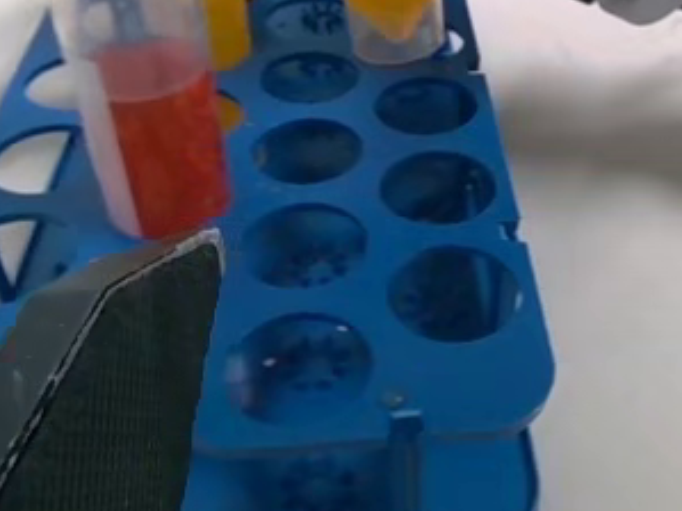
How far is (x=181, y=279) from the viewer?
9.4 cm

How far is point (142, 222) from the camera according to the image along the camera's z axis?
0.704 feet

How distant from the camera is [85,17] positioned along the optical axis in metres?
0.182

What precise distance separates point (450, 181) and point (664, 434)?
0.082 m

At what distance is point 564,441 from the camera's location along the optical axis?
0.683 feet

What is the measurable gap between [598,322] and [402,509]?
80 mm

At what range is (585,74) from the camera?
12.59 inches

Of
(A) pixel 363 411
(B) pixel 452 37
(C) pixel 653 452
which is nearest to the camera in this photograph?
(A) pixel 363 411

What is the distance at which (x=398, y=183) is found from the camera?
22.8 centimetres

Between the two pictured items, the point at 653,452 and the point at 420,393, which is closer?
the point at 420,393

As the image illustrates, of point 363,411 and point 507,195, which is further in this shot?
point 507,195

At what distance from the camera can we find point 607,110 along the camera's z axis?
30.3cm

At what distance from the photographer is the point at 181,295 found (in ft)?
0.309

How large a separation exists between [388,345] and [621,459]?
0.066 meters

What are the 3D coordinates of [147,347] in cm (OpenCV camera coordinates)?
(-1.7, 0.8, 8.5)

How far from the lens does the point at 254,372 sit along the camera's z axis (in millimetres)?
190

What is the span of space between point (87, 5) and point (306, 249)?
0.250 ft

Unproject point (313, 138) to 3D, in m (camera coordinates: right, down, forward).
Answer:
(-0.007, -0.032, 0.248)

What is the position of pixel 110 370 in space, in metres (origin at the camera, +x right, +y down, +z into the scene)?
(-0.019, 0.010, 0.078)

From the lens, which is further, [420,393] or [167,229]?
[167,229]

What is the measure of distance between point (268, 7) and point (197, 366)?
217mm

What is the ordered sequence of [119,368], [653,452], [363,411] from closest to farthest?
1. [119,368]
2. [363,411]
3. [653,452]

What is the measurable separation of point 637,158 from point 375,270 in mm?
128
